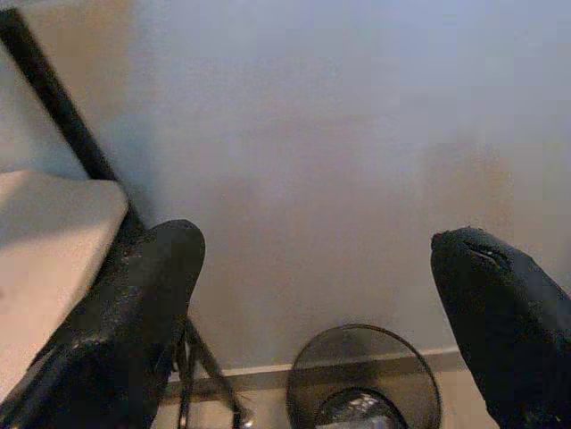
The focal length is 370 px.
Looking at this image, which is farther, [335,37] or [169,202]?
[169,202]

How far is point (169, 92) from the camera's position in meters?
0.40

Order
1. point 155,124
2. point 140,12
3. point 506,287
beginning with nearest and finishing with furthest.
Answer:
point 506,287, point 140,12, point 155,124

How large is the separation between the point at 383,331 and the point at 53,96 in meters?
0.70

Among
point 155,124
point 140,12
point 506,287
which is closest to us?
point 506,287

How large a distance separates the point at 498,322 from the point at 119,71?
16.25 inches

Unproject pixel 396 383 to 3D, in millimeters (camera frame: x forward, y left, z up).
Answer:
(794, -237, -373)

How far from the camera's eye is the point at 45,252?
328 millimetres

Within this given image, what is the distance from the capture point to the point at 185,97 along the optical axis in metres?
0.40

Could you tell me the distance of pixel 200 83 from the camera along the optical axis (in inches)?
15.41

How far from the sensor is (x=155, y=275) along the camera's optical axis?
71 mm

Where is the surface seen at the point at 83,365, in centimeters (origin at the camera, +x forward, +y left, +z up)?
(5.6, 3.2, -2.4)

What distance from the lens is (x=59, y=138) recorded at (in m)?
0.43

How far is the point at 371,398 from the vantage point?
78.3 centimetres

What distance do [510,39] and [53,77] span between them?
0.45m

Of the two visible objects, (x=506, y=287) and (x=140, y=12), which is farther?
(x=140, y=12)

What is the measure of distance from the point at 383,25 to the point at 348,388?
0.73 m

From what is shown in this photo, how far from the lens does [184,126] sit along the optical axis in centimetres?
42.4

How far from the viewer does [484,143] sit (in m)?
0.46

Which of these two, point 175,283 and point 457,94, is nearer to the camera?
point 175,283

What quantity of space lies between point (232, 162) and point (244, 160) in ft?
0.05

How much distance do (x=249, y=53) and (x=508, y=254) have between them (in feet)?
1.16

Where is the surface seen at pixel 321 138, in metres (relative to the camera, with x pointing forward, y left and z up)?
(0.445, -0.040, 0.092)
